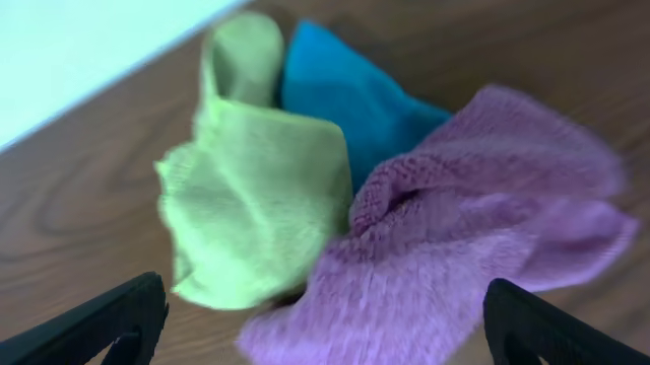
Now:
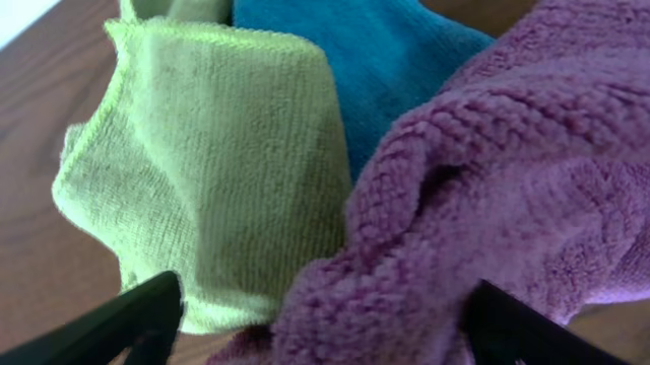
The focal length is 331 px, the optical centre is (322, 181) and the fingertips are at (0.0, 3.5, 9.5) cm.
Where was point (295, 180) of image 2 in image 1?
[321, 200]
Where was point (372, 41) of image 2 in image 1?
[371, 118]
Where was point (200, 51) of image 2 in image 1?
[273, 125]
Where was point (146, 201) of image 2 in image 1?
[226, 209]
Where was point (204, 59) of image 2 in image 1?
[275, 130]
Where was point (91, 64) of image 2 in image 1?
[159, 115]
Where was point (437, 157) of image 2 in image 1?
[395, 185]
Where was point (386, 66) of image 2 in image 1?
[380, 134]
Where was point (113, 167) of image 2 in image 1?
[204, 188]
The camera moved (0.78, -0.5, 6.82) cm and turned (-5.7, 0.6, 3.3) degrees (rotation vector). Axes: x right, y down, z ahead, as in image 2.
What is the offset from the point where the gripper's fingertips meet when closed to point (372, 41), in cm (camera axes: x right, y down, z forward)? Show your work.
In image 1: (371, 118)
Lens distortion: small
Without the rotation = (371, 118) rotated by (5.7, -0.6, -3.3) degrees = (364, 81)
Disparity in y = 81 − 41 = 40 px
Pixels from centre = 81 − 181 = -100 px
Depth = (focal length × move down − pixels from centre × move ahead) ÷ disparity = (331 × (-0.5) − (-100) × 6.82) ÷ 40 = (-165.5 − (-682)) ÷ 40 = 516.5 ÷ 40 = 12.9 cm
Right of the camera = (x − centre x) × depth ÷ focal length = (372 − 322) × 12.9 ÷ 331 = 1.9 cm
Down from the camera = (y − centre y) × depth ÷ focal length = (41 − 181) × 12.9 ÷ 331 = -5.5 cm
From the fingertips = (right, down, depth) − fingertips = (1.9, -5.5, 12.9) − (0.0, 3.5, 9.5) = (1.9, -9.0, 3.4) cm
Is that point where the fingertips would close? no
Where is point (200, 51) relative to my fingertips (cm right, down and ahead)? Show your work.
In image 1: (273, 125)
Lens distortion: small
Without the rotation = (273, 125) rotated by (5.7, -0.6, -3.3) degrees = (264, 93)
Disparity in x = 264 − 200 = 64 px
Pixels from centre = 264 − 322 = -58 px
Depth = (focal length × move right − pixels from centre × move ahead) ÷ disparity = (331 × 0.78 − (-58) × 6.82) ÷ 64 = (258.18 − (-395.56)) ÷ 64 = 653.74 ÷ 64 = 10.2 cm
Right of the camera = (x − centre x) × depth ÷ focal length = (200 − 322) × 10.2 ÷ 331 = -3.8 cm
Down from the camera = (y − centre y) × depth ÷ focal length = (51 − 181) × 10.2 ÷ 331 = -4.0 cm
From the fingertips = (right, down, depth) − fingertips = (-3.8, -4.0, 10.2) − (0.0, 3.5, 9.5) = (-3.8, -7.5, 0.7) cm
Is that point where the fingertips would close? no
